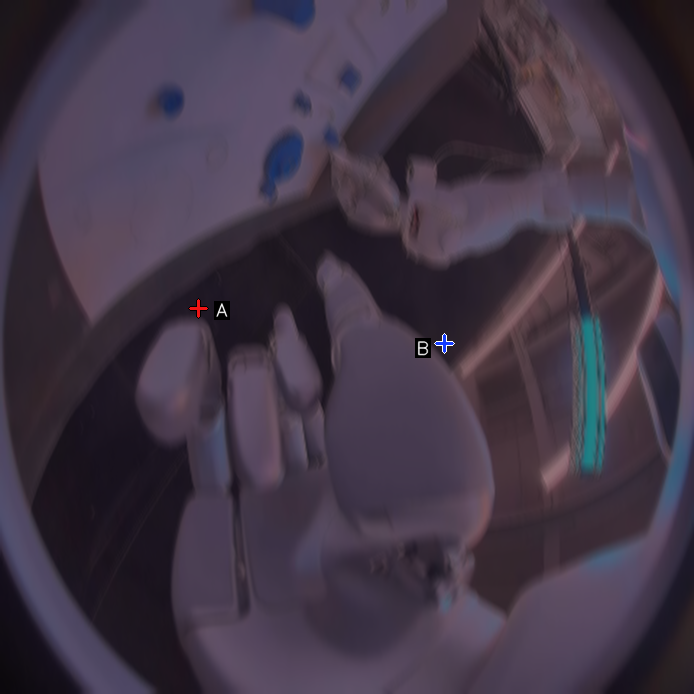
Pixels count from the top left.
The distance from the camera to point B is 44.3 inches.
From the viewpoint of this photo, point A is 23.3 inches away.
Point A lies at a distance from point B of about 51.0 inches.
